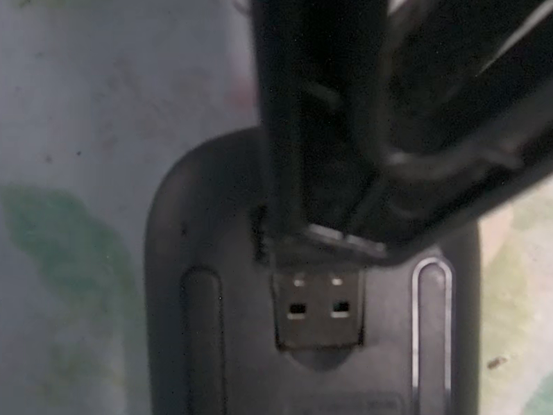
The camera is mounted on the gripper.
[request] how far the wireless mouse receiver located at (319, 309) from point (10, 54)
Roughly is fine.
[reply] 8 centimeters
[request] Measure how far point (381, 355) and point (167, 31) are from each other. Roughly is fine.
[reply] 7 centimeters
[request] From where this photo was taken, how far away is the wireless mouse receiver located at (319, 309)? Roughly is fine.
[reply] 7 centimeters
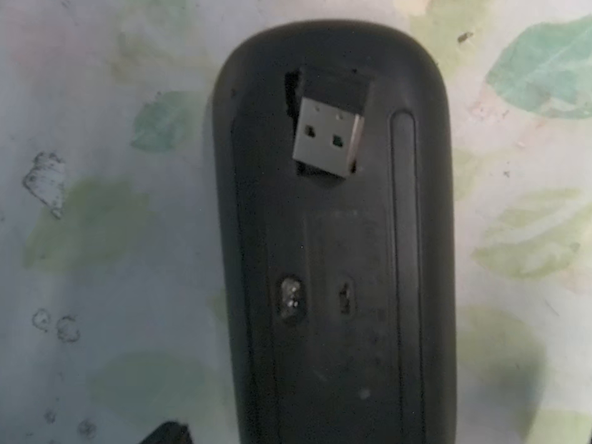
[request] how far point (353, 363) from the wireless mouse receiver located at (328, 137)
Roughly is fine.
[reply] 5 centimeters
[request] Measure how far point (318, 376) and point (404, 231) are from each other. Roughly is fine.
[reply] 4 centimeters
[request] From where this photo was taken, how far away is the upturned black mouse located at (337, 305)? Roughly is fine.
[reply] 9 centimeters
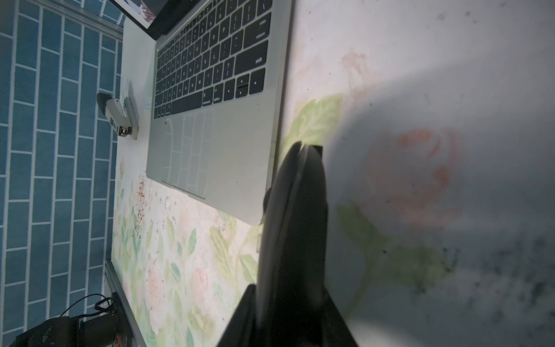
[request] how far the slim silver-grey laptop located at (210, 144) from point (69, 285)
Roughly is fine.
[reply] 81 centimeters
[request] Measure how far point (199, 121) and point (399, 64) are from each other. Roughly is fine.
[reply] 20 centimeters
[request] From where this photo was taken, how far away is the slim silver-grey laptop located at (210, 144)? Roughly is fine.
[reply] 20 centimeters
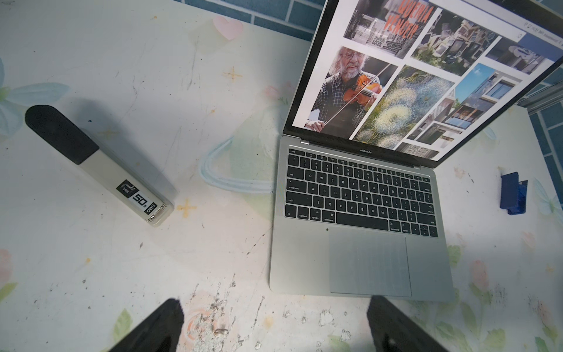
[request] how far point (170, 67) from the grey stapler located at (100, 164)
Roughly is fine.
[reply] 18 centimeters
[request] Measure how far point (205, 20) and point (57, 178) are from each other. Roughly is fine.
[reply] 32 centimeters
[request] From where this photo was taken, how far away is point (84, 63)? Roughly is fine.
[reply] 27 centimeters
